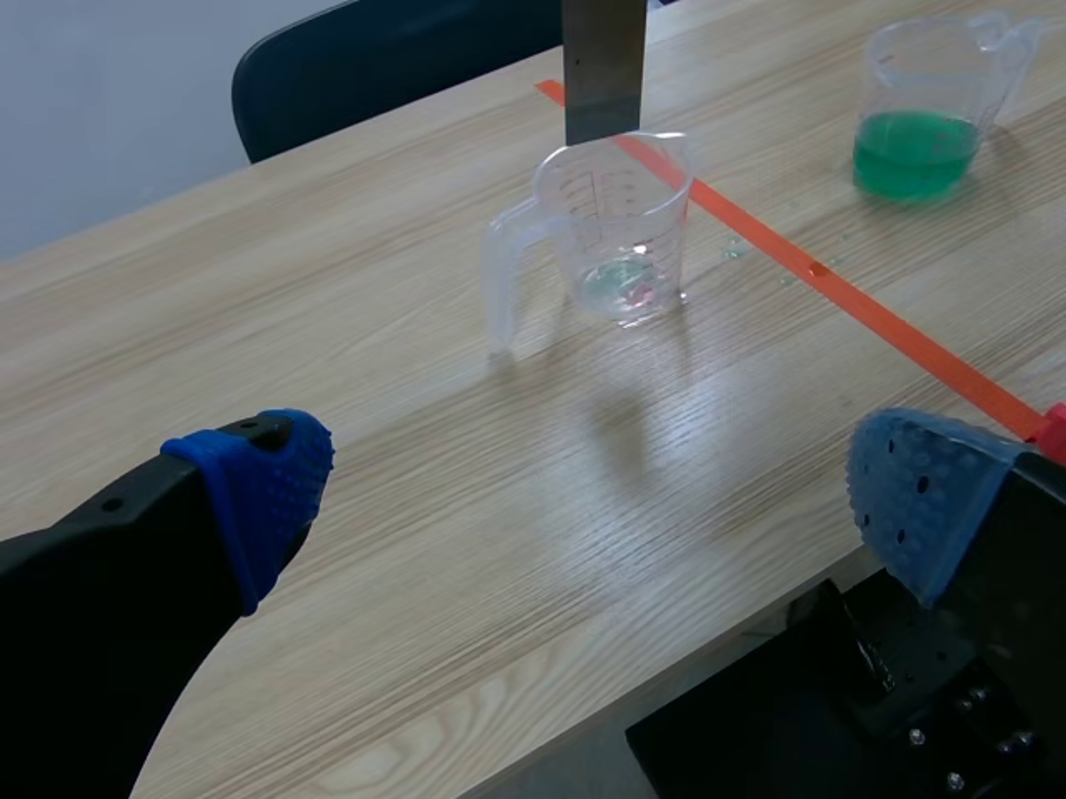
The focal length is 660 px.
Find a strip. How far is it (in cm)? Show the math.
Position in the image: (603, 65)
Opposite edges: (563, 73), (642, 73)
Size in the image = 642 − 563 = 79 px
Physical size ≈ 3.6 cm
Distance from the camera = focal length × physical size ÷ size in the image = 660 × 3.6 ÷ 79 = 30.1 cm
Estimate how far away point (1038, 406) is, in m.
0.332
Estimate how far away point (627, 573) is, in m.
0.309
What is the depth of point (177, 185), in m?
0.892
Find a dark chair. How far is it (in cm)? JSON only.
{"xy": [383, 59], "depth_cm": 67.0}
